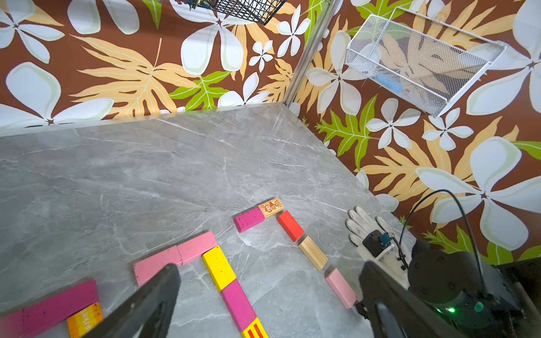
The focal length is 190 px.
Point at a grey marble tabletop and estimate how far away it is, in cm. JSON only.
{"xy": [132, 176], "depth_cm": 37.2}
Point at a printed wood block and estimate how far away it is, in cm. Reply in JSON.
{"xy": [271, 207], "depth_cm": 43.0}
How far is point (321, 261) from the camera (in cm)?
39.0
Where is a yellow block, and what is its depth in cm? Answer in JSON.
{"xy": [218, 267], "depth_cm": 31.4}
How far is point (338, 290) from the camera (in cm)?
36.5
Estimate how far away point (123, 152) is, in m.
0.397
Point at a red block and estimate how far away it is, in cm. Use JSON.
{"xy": [291, 226], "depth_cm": 41.8}
